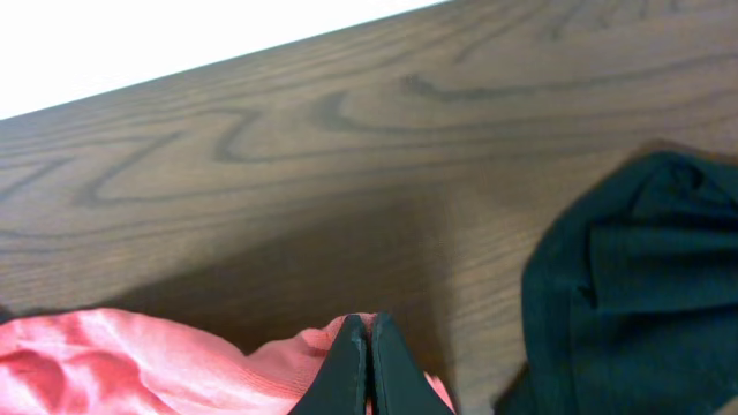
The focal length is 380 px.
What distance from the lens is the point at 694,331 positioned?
0.21 metres

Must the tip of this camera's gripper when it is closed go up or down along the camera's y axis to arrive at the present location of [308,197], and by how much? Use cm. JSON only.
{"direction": "up", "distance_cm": 4.1}

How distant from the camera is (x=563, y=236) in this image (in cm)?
24.4

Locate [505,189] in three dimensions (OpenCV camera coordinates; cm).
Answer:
(10.0, -1.1, 26.6)

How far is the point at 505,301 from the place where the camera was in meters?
0.25

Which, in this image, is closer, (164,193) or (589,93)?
(589,93)

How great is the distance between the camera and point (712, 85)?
0.845ft

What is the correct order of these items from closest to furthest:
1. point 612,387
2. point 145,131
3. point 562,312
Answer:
point 612,387, point 562,312, point 145,131

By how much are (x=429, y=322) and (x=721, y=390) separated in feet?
0.52

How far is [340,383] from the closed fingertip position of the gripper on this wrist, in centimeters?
3.5

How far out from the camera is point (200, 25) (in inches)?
11.94

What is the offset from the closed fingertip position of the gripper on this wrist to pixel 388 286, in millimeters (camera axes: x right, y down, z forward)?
(16, 22, 169)

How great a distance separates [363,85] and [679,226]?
0.24m

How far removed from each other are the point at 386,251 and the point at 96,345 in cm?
22.3

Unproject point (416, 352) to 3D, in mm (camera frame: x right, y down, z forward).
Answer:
(34, 98, 249)

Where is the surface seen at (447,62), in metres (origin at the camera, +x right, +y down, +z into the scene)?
(0.066, -0.115, 0.301)

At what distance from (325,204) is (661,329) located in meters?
0.23

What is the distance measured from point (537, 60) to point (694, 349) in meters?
0.21

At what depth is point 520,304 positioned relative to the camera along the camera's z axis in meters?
0.24

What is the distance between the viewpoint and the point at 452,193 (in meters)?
0.27

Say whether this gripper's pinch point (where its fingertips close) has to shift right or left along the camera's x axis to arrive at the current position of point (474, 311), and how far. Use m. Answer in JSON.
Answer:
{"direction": "right", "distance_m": 0.073}

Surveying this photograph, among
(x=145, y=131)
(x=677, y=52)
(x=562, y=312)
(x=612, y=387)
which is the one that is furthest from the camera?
(x=145, y=131)

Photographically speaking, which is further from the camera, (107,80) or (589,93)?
(107,80)

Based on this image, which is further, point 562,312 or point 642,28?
point 642,28

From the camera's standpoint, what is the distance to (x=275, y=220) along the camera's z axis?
0.960 ft

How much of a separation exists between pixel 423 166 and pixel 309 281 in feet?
0.40

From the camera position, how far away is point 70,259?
1.044 feet
